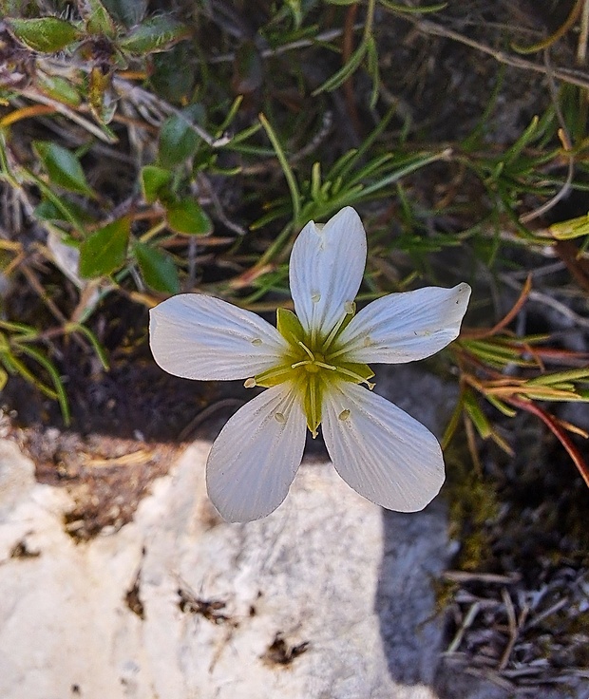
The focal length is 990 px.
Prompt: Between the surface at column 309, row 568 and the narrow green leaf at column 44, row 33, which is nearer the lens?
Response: narrow green leaf at column 44, row 33

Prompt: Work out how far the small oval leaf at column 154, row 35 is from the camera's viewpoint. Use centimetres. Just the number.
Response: 7.1

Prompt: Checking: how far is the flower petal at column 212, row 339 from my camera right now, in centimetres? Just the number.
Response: 6.8

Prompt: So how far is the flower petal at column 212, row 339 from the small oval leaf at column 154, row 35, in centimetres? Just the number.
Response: 2.3

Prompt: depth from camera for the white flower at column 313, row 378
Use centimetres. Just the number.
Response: 7.1

